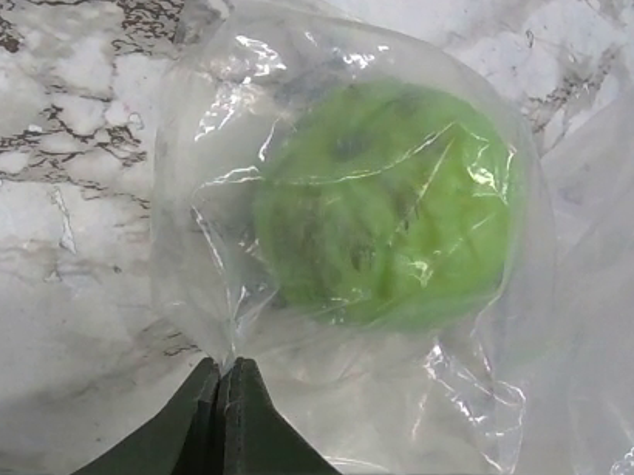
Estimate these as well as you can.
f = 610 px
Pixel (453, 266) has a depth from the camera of 17.0 centimeters.
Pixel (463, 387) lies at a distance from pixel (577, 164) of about 15.0 centimeters.
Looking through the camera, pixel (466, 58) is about 28.0 centimeters away.
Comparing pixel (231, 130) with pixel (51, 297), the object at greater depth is pixel (231, 130).
